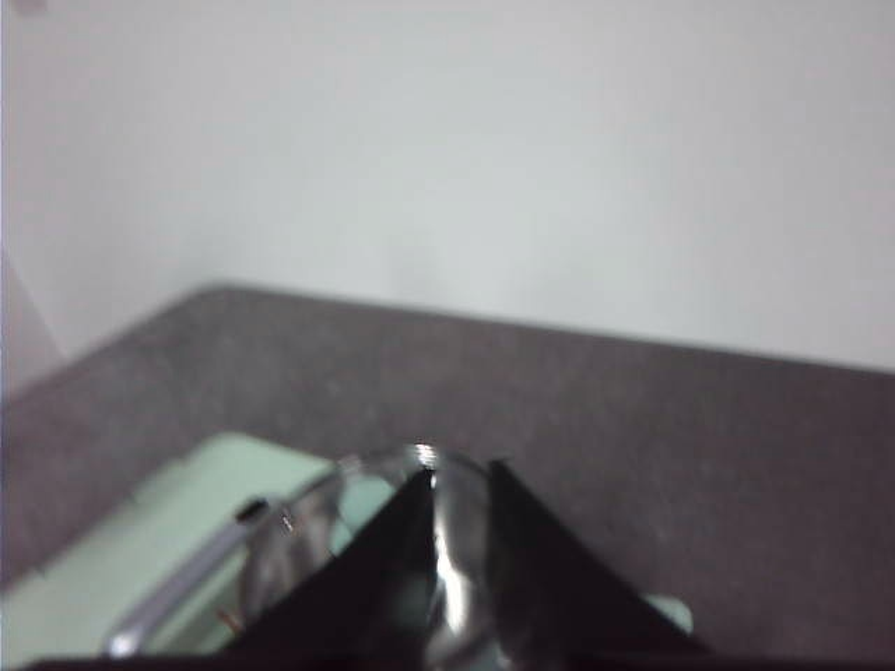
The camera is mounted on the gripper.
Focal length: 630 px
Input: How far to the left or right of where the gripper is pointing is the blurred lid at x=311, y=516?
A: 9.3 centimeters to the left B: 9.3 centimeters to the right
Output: A
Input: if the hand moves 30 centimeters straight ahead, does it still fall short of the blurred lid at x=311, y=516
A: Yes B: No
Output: B
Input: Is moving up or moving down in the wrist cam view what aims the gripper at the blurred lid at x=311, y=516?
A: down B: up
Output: A
